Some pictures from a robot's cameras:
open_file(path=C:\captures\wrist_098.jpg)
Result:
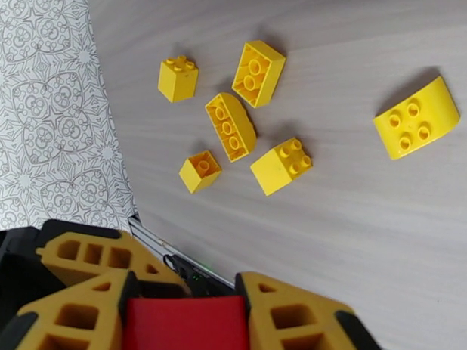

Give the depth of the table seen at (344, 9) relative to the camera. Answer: 7.6 inches
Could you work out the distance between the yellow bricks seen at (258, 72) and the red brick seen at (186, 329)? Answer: 8.6 inches
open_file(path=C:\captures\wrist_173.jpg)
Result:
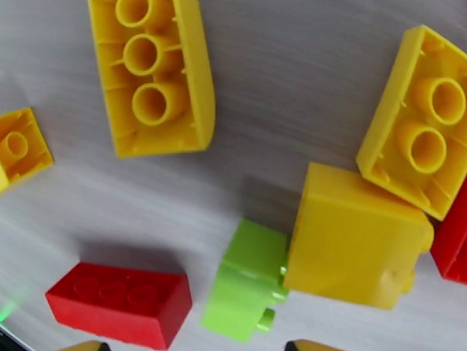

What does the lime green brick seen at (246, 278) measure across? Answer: 0.9 inches
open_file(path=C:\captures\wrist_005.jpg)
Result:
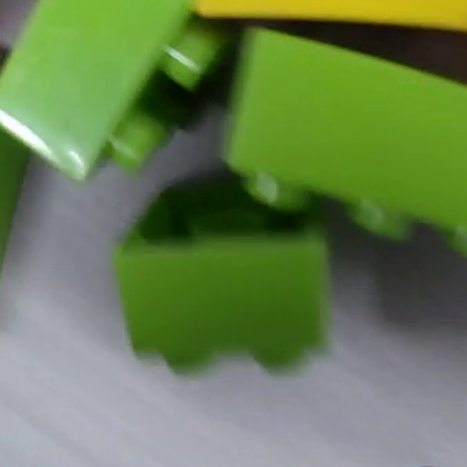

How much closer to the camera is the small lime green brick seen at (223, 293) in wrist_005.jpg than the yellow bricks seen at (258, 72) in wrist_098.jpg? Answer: 6.8 inches
